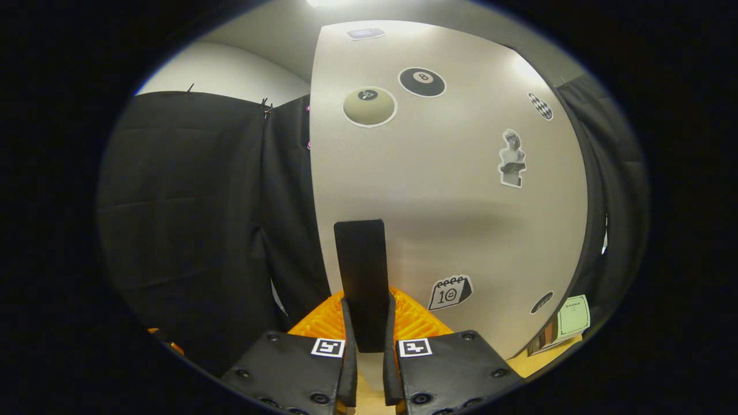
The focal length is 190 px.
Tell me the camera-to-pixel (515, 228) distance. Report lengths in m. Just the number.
0.129
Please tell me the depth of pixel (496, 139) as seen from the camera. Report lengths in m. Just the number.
0.122
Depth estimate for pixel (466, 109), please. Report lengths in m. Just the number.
0.120
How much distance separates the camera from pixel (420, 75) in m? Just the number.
0.121
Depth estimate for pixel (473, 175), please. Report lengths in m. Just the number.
0.126
